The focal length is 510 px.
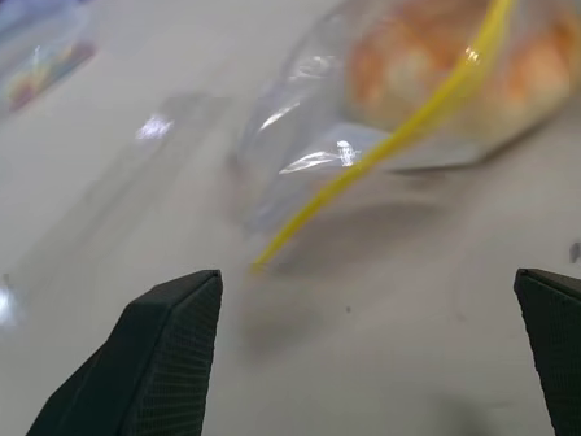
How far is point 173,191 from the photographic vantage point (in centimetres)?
23.0

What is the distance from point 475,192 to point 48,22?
0.385 meters

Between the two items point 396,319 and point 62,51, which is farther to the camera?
point 62,51

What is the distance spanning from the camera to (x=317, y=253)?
0.174m

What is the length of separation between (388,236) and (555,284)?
0.083 metres

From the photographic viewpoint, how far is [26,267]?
0.227m

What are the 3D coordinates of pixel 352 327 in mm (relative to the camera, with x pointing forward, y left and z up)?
(149, -18, -32)

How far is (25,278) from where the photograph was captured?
8.74 inches

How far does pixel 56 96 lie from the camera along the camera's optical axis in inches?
14.70

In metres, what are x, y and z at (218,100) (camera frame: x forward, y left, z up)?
(0.273, 0.038, 0.061)

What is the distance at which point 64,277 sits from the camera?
21.3cm

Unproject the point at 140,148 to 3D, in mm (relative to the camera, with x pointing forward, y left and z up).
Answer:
(267, 76, 35)

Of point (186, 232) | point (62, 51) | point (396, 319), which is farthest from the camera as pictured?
point (62, 51)

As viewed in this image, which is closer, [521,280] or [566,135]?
[521,280]

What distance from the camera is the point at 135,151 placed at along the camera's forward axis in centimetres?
26.7

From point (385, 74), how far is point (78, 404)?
0.154 m

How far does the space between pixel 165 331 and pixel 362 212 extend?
117 millimetres

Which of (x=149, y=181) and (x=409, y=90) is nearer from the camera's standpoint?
(x=409, y=90)

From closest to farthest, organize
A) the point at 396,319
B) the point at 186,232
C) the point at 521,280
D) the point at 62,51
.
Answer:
the point at 521,280 → the point at 396,319 → the point at 186,232 → the point at 62,51

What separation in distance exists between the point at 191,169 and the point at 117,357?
0.577 ft

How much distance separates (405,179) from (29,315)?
0.506ft

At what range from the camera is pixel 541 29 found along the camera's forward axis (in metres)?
0.162

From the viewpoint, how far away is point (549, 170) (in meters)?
0.164
